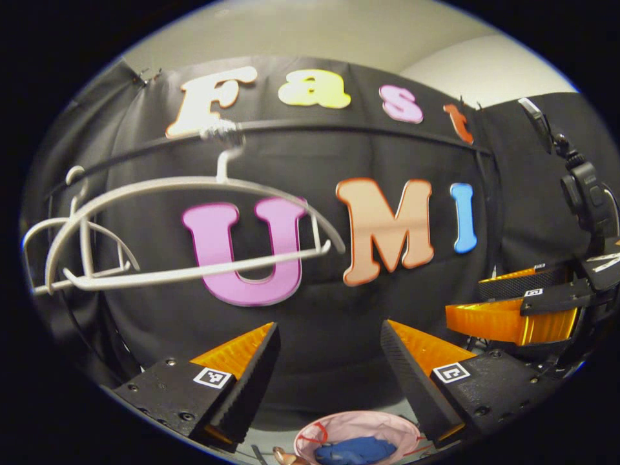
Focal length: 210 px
Q1. Who's farther from the camera here, the surface at (x=440, y=112) or the surface at (x=292, y=250)?
A1. The surface at (x=440, y=112)

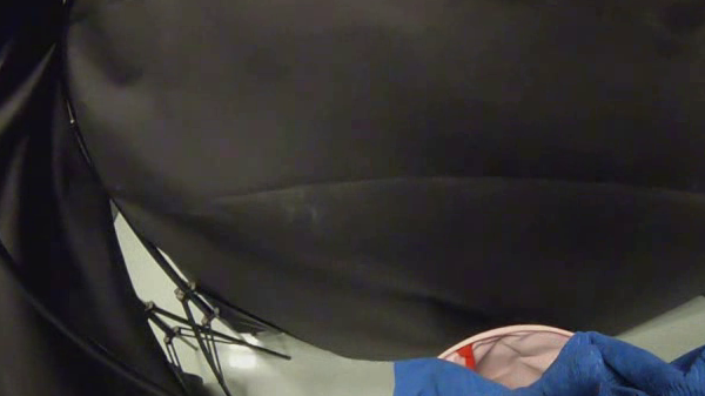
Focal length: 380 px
Q2. Who's farther from the camera here, the surface at (x=490, y=118) or the surface at (x=270, y=253)?
A2. The surface at (x=270, y=253)

